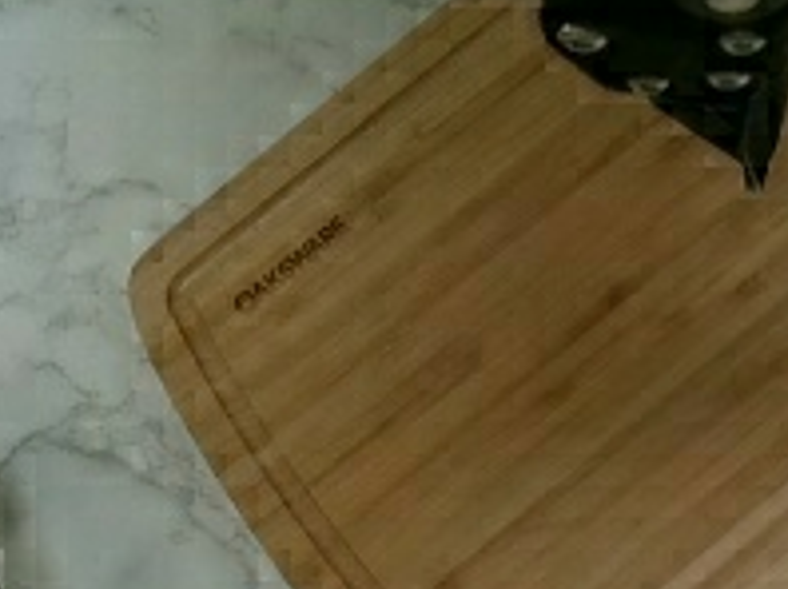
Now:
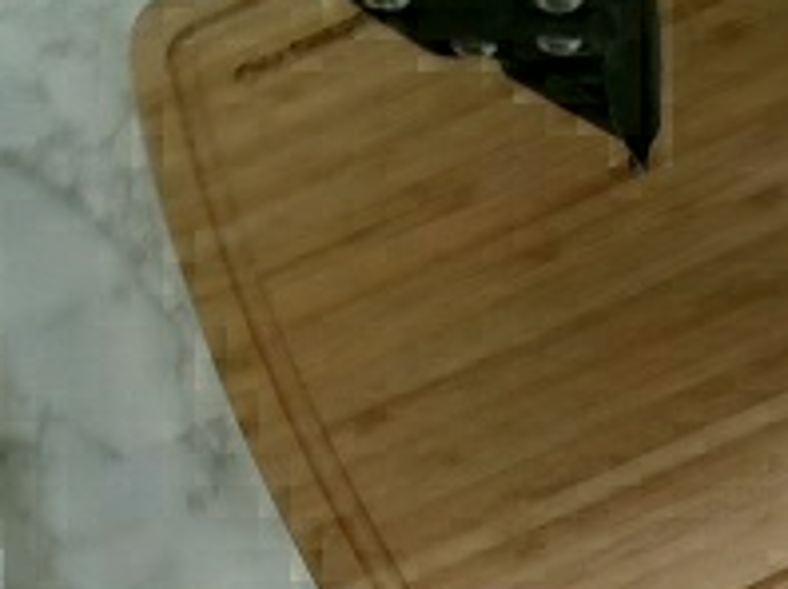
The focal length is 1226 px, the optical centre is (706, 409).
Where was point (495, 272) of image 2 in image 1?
[520, 423]
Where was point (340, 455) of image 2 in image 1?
out of view
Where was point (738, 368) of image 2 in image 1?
[767, 449]
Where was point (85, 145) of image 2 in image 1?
[109, 407]
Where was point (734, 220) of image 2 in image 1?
[724, 315]
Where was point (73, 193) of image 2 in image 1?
[110, 454]
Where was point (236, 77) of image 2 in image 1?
[236, 307]
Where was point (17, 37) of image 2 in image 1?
[17, 328]
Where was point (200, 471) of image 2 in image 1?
out of view
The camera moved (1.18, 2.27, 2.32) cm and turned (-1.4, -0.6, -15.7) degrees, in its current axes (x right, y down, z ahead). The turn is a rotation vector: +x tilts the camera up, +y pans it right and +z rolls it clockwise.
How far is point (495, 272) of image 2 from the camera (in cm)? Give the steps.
Match in image 1: (520, 423)
Lens distortion: small
With the camera's turn undone = (520, 423) rotated by (1.4, 0.6, 15.7) degrees = (540, 344)
Shift in y = 344 - 272 = 72 px
Pixels from centre = 344 - 409 = -65 px
Depth = (focal length * move down - pixels from centre * move ahead) / shift = (1226 * 2.27 - (-65) * 2.32) / 72 = (2783.02 - (-150.8)) / 72 = 2933.82 / 72 = 40.7 cm
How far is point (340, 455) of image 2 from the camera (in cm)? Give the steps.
Match in image 1: out of view, so can't triangulate
Depth ~ 40.0 cm
